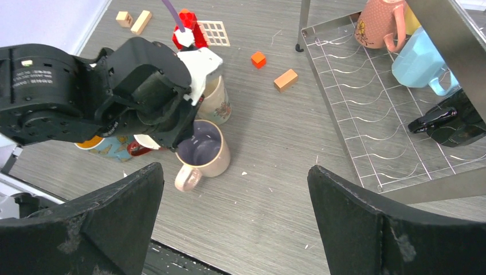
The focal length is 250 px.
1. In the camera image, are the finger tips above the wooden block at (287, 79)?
No
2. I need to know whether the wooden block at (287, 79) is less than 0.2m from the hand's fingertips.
No
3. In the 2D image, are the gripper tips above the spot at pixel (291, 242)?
Yes
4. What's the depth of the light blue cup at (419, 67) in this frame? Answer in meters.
About 0.425m
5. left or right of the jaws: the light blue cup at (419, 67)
Right
